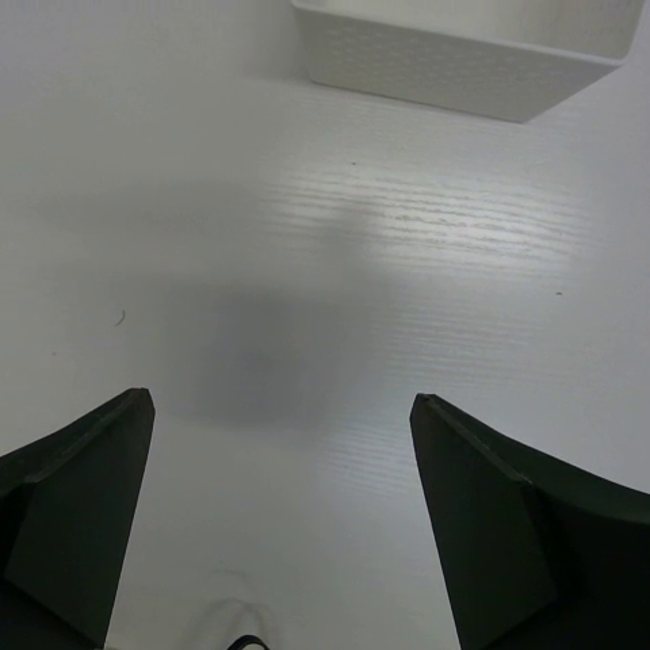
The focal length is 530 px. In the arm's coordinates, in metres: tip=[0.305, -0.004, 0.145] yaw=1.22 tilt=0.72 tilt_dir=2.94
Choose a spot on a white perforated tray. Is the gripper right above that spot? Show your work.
White perforated tray: pixel (504, 60)
Where the gripper would land: (315, 328)
Offset right in the picture ≈ 0.075 m
Offset up in the picture ≈ 0.114 m
Picture right, in the arm's axes = (cos(yaw), sin(yaw)) = (cos(1.22), sin(1.22)) = (0.344, 0.939)
Picture up, in the arm's axes = (-sin(yaw), cos(yaw)) = (-0.939, 0.344)
Move = offset right × picture right + offset up × picture up = 0.075 × (0.344, 0.939) + 0.114 × (-0.939, 0.344) = (-0.081, 0.110) m
Target = tip + move = (0.305, -0.004) + (-0.081, 0.110) = (0.224, 0.106) m
Distance to move = √((-0.081)² + 0.110²) = 0.137 m
Lined up (within 0.02 m)? 0.137 ≥ 0.02, so no
